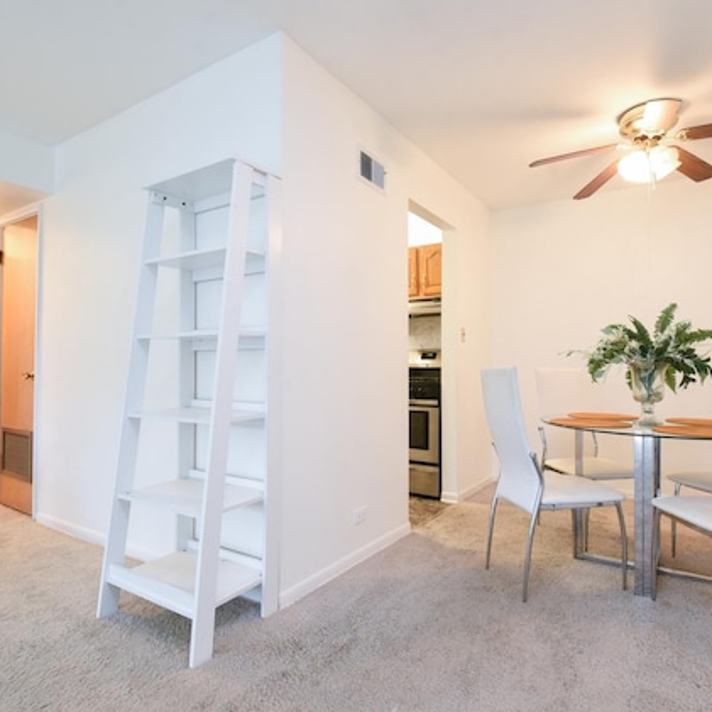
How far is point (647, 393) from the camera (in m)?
2.553
